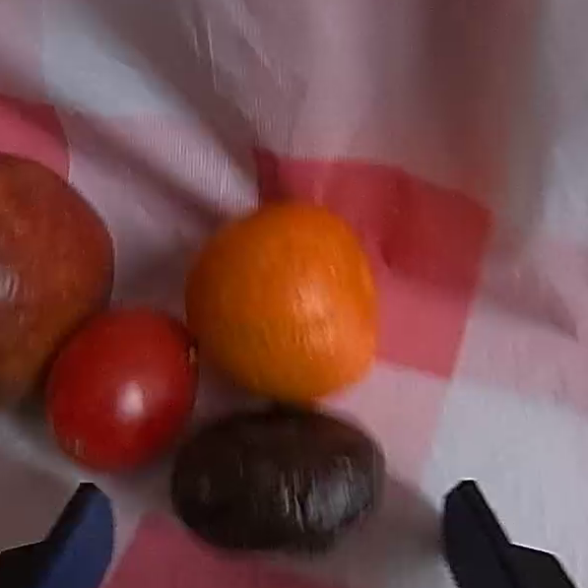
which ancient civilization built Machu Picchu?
the Inca

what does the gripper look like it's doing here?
It looks to be reaching toward some produce on a cloth, probably to pick a piece up.

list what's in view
An orange fruit, a small shiny red tomato, a dark oval fruit, a larger reddish round fruit at the left edge, a checked cloth and two dark gripper tips.

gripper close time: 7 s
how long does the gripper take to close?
It takes 7 s to close.

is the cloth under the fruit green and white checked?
No, the checks on the cloth are red and white.

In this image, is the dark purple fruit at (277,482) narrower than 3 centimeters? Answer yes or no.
No.

